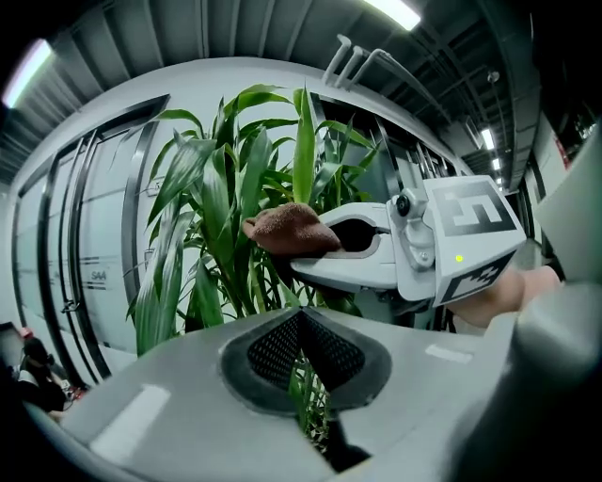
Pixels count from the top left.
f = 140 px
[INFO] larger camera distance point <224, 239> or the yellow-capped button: not found
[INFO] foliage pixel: <226, 207>
